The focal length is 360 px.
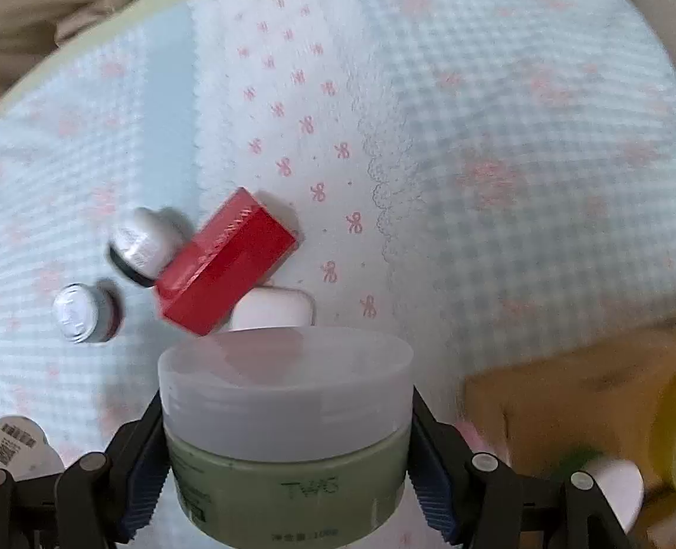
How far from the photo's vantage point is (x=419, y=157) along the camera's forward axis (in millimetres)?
268

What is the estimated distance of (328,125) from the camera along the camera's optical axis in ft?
0.931

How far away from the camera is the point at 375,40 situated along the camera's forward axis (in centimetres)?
29.1

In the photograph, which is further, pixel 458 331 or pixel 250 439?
pixel 458 331

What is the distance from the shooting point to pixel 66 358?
279 mm

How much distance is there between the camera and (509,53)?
10.65 inches

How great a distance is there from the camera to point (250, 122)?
295mm

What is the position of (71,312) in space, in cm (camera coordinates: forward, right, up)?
(25.0, -22.8, -3.1)

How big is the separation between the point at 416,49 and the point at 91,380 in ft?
1.426

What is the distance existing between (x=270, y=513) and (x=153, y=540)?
296mm

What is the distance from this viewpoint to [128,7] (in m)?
0.372

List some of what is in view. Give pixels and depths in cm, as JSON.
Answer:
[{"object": "green cream jar", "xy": [285, 442], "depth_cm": 6.3}, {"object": "brown cardboard box", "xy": [580, 400], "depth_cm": 20.6}]

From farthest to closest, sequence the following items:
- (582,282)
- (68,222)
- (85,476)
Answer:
1. (68,222)
2. (582,282)
3. (85,476)

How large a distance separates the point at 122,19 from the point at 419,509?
67.3cm

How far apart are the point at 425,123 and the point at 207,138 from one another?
19.1 cm

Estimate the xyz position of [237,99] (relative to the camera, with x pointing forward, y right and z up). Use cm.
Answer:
(30.2, -8.9, 16.6)

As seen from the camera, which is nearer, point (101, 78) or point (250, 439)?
point (250, 439)

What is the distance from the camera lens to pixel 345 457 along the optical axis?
2.64 inches
